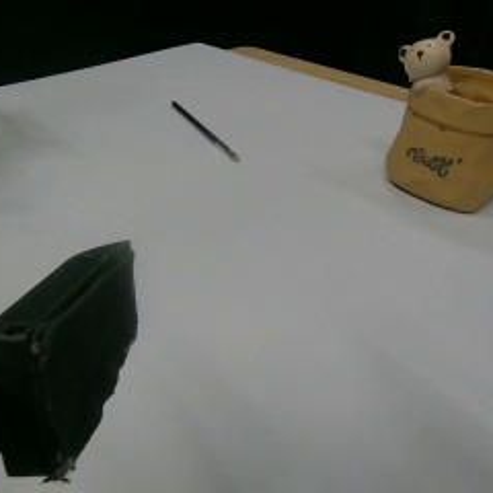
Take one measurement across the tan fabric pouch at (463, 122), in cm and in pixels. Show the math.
Physical size ≈ 9.9 cm
Edge pixels: (435, 201), (483, 70)
Size in the image = sqrt((483 - 435)^2 + (201 - 70)^2) = 140 px
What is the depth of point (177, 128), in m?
0.423
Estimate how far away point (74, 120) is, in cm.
43.9
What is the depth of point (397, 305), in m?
0.238
